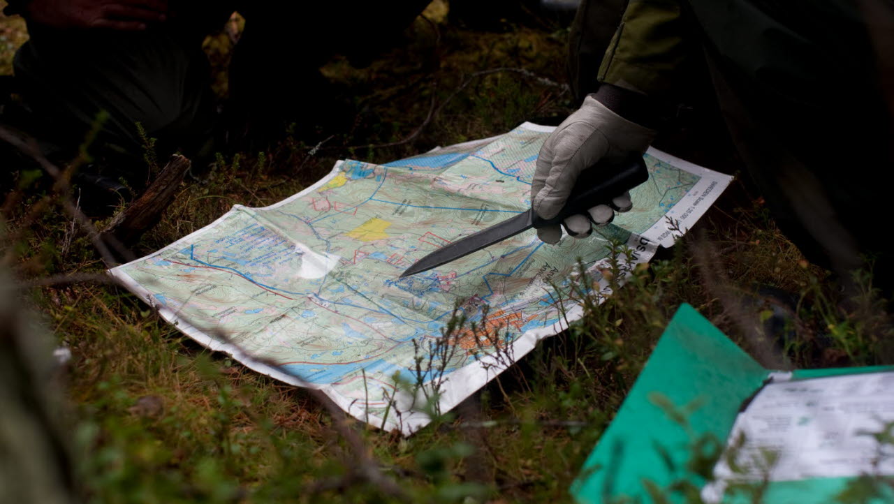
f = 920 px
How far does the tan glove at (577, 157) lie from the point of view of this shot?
Its depth is about 82 centimeters.
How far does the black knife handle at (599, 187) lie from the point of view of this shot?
Its depth is about 81 centimeters.
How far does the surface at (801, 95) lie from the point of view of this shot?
Its depth is about 70 centimeters.
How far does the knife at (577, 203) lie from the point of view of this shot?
Its depth is about 81 centimeters.
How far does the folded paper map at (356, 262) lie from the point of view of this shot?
Its depth is about 89 centimeters.
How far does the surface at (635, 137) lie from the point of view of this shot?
Its depth is about 85 centimeters.
